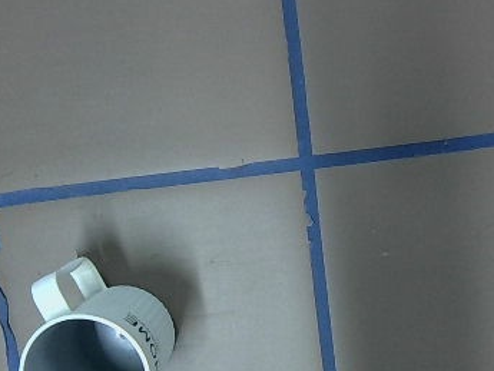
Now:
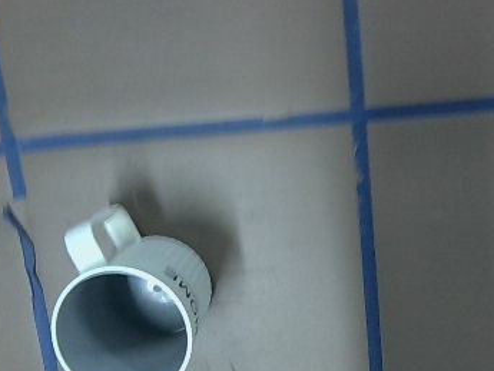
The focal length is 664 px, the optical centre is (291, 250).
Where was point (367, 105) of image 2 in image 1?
[314, 152]
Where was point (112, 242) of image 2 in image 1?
[79, 291]
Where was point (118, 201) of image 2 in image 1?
[84, 252]
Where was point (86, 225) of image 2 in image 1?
[52, 276]
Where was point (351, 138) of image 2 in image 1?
[301, 184]
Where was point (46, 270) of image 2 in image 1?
[17, 319]
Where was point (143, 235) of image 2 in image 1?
[109, 284]
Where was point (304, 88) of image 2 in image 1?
[254, 143]
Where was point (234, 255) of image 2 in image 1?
[195, 300]
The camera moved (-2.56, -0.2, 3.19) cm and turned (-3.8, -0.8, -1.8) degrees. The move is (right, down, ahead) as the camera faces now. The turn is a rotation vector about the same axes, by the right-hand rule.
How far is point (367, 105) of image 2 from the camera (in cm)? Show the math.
In image 1: (314, 152)
Lens distortion: small
With the camera's turn undone = (314, 152) rotated by (3.8, 0.8, 1.8) degrees = (327, 107)
Parallax in x = 327 - 367 = -40 px
Pixels from centre = 327 - 291 = 36 px
Depth = (focal length × move right - pixels from centre × move ahead) / parallax = (664 × (-2.56) - 36 × 3.19) / (-40) = (-1699.84 - 114.84) / (-40) = -1814.68 / (-40) = 45.4 cm
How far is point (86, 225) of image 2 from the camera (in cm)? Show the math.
In image 1: (52, 276)
Lens distortion: small
With the camera's turn undone = (52, 276) rotated by (3.8, 0.8, 1.8) degrees = (62, 225)
Parallax in x = 62 - 86 = -24 px
Pixels from centre = 62 - 291 = -229 px
Depth = (focal length × move right - pixels from centre × move ahead) / parallax = (664 × (-2.56) - (-229) × 3.19) / (-24) = (-1699.84 - (-730.51)) / (-24) = -969.33 / (-24) = 40.4 cm
